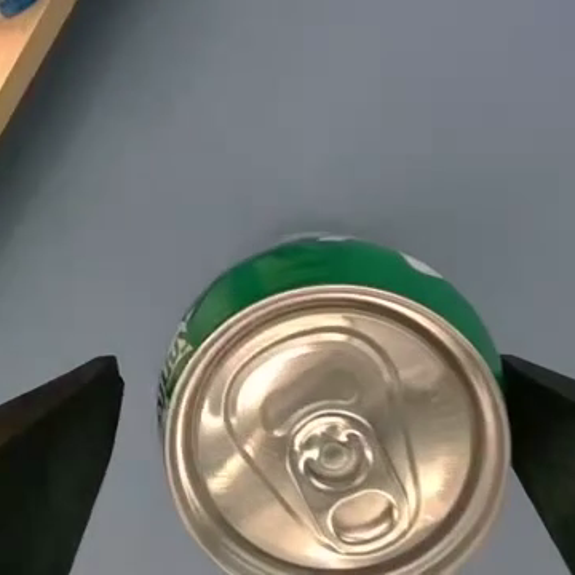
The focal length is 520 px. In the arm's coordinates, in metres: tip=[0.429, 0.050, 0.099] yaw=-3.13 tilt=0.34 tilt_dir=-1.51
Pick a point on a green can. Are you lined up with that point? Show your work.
Green can: pixel (336, 419)
Going straight down, the gripper lands at: (304, 383)
Error right in the image ≈ 0.003 m
Error up in the image ≈ -0.002 m
Image right, in the arm's axes = (cos(yaw), sin(yaw)) = (cos(-3.13), sin(-3.13)) = (-1.000, -0.012)
Image up, in the arm's axes = (-sin(yaw), cos(yaw)) = (0.012, -1.000)
Move = error right × image right + error up × image up = 0.003 × (-1.000, -0.012) + (-0.002) × (0.012, -1.000) = (-0.003, 0.002) m
Target = tip + move = (0.429, 0.050) + (-0.003, 0.002) = (0.426, 0.052) m
Length of the move = √((-0.003)² + 0.002²) = 0.004 m
Lined up (within 0.02 m)? 0.004 < 0.02, so yes
